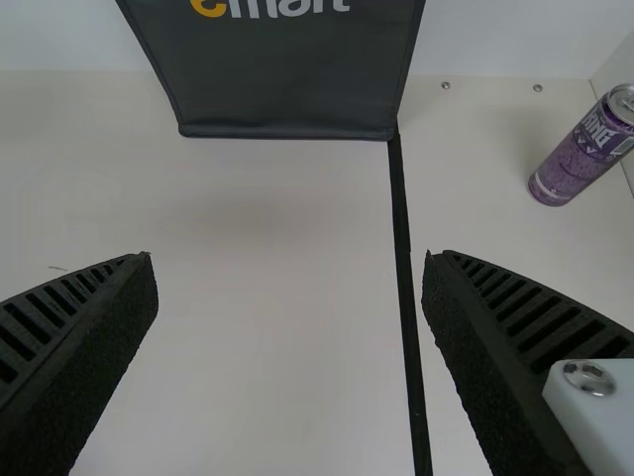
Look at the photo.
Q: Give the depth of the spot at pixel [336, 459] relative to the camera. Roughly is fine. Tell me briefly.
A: That's 38 centimeters.
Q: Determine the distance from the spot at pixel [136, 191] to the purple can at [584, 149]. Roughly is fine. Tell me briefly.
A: ~53 centimeters
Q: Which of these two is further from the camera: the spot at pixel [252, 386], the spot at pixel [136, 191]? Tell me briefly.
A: It would be the spot at pixel [136, 191].
